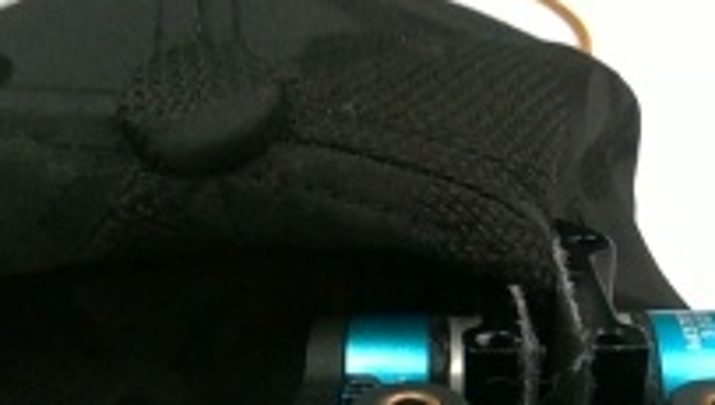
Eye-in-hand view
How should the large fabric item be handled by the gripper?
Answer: It should be grasped gently by a fold and lifted slowly so that the material does not snag.
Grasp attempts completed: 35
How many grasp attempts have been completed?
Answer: 35 grasp attempts
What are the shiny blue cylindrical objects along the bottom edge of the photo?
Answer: They appear to be parts of the gripper itself.
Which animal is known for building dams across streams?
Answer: The beaver is known for building dams across streams.
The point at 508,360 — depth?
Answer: About 8.1 centimeters.
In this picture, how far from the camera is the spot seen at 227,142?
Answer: About 8.2 centimeters.
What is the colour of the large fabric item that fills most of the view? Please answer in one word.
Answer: Black
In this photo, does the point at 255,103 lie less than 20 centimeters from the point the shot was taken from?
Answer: Yep.
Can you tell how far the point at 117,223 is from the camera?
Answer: About 8.4 centimeters.
